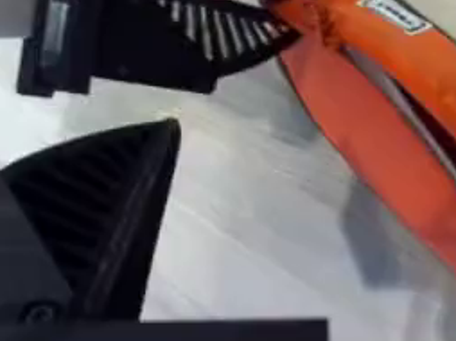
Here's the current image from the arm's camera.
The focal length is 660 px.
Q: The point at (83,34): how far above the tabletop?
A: 0.168 metres.
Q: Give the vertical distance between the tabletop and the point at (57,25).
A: 0.175 metres.
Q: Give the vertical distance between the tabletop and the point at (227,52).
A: 0.110 metres.
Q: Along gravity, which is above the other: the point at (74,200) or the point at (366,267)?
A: The point at (74,200).
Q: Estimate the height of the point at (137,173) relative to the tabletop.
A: 0.265 metres.
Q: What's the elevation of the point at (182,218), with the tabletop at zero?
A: 0.000 metres.
